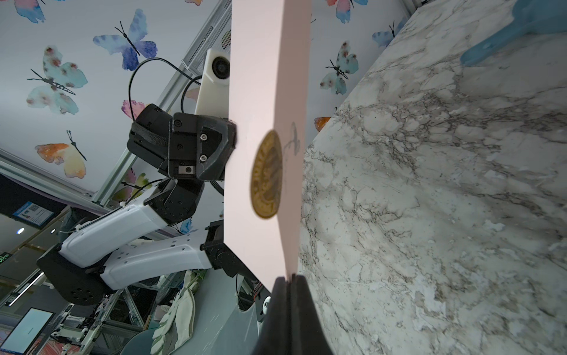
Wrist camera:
Work out whether point x=170, y=110 or point x=185, y=258 is the more distant one.
point x=170, y=110
Which object lies further away from the lens, point x=461, y=288 or point x=313, y=254?
point x=313, y=254
Say the depth of point x=118, y=65. No need to be exact.
0.52m
